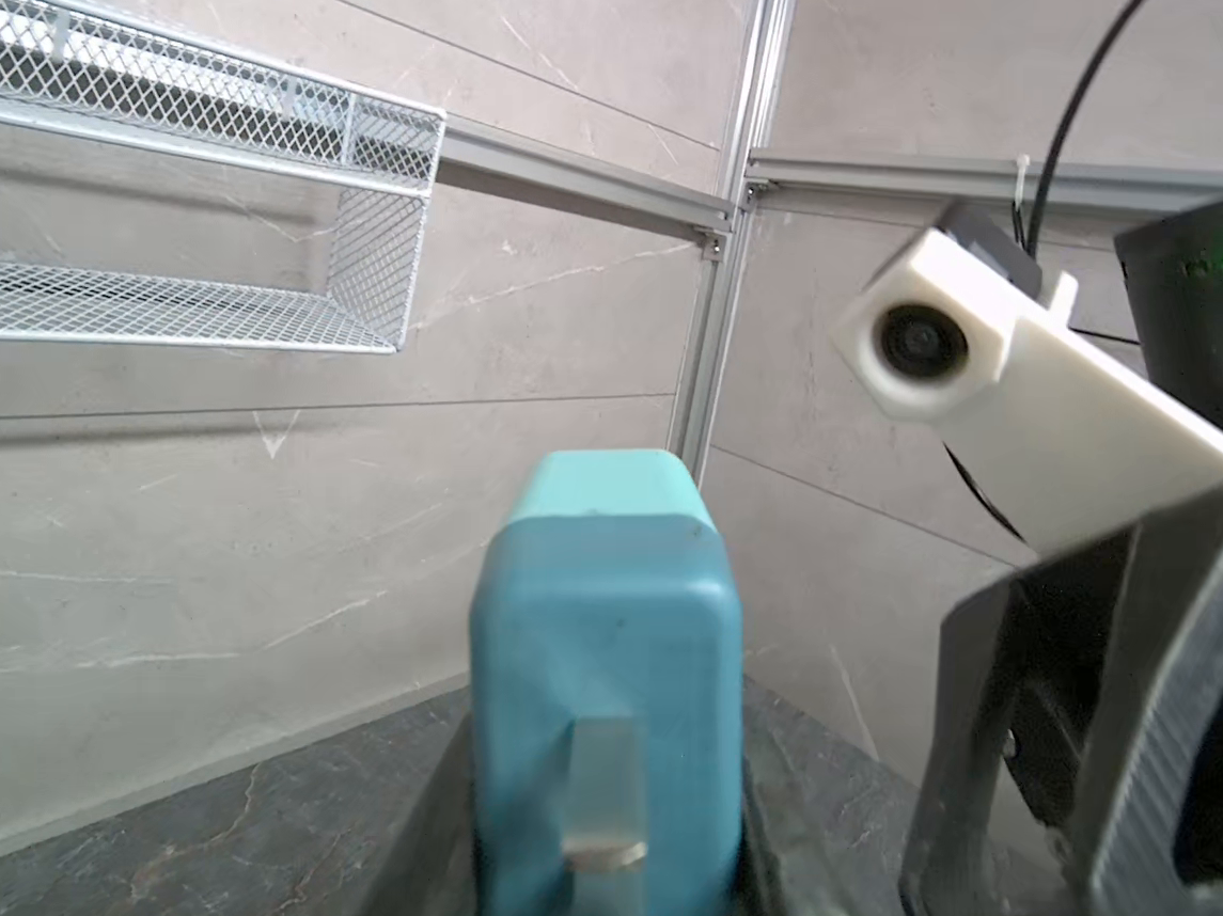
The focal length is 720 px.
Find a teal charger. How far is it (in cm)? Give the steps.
Position in the image: (605, 603)
Endpoints: (472, 717), (740, 709)
Span in the image = √((740 − 472)² + (717 − 709)²) = 268 px
Physical span ≈ 2.7 cm
Depth = focal length × physical span / span in the image = 720 × 2.7 / 268 = 7.3 cm
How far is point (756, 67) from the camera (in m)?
0.754
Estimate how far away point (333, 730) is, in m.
0.535
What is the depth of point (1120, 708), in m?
0.109
